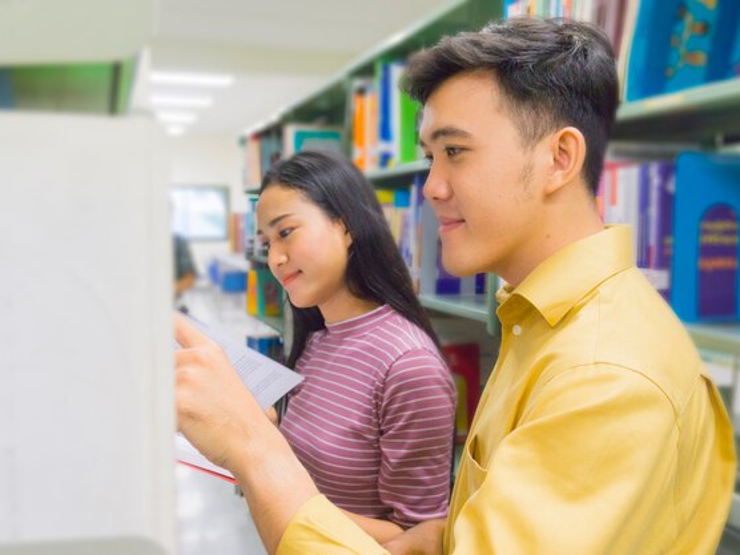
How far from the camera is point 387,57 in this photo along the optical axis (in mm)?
1554

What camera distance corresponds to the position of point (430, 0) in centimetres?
426

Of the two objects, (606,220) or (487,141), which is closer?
(487,141)

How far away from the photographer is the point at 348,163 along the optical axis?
712mm

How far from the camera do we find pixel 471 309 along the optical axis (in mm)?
958

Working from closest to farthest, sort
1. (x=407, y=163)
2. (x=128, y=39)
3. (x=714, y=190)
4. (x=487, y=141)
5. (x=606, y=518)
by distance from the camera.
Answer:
1. (x=128, y=39)
2. (x=606, y=518)
3. (x=487, y=141)
4. (x=714, y=190)
5. (x=407, y=163)

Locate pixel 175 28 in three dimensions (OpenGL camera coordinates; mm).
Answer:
(-1408, 1798, -4698)

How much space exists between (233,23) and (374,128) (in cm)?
359

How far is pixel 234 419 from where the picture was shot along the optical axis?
487 mm

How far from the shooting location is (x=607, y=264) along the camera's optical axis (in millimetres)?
673

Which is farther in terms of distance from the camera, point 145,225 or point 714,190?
point 714,190

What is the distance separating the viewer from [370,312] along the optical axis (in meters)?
0.74

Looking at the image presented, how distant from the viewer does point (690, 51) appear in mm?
1043

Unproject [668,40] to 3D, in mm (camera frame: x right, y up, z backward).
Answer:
(486, 385, -1041)

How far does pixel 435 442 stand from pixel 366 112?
0.93m

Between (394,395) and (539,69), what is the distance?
398 millimetres

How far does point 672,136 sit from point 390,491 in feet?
3.07

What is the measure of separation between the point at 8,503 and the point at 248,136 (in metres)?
0.63

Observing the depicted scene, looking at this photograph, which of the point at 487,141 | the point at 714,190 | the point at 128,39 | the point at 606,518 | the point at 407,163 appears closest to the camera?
the point at 128,39

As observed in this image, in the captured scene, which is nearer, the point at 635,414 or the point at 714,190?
the point at 635,414

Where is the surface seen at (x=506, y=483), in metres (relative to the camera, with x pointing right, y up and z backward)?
(0.12, -0.17, -0.54)

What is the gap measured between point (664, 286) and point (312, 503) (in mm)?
721

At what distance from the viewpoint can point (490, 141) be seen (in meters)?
0.67
